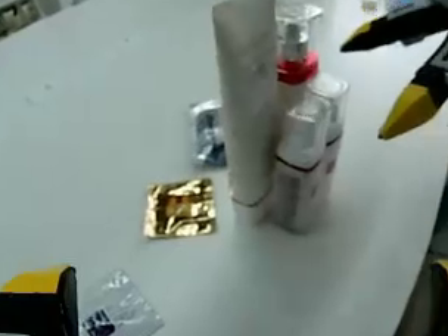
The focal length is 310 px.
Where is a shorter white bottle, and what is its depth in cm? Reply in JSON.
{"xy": [302, 148], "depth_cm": 19.2}
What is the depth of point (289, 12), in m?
0.20
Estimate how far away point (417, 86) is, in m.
0.20
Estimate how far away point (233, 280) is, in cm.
22.3
